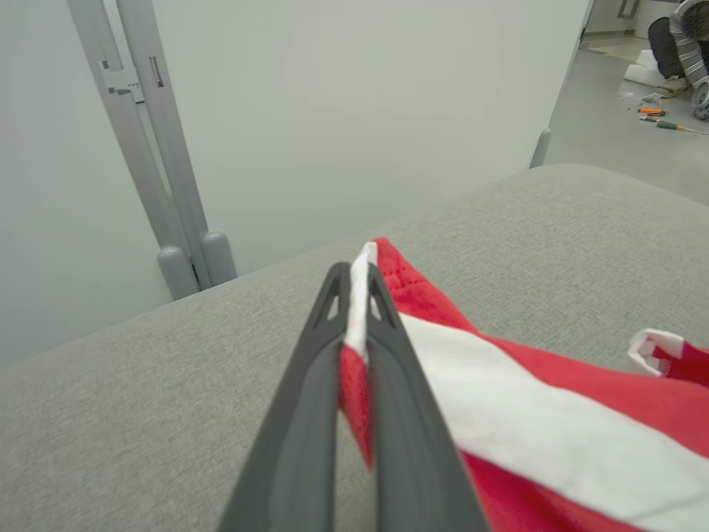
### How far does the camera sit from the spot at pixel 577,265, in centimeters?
33.4 centimeters

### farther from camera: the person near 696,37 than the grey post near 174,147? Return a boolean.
true

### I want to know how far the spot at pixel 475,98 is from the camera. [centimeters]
76.8 centimeters

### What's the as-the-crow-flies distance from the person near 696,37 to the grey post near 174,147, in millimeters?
2998 millimeters

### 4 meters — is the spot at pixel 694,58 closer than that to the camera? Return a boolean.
true

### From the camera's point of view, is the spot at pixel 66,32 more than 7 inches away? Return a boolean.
true

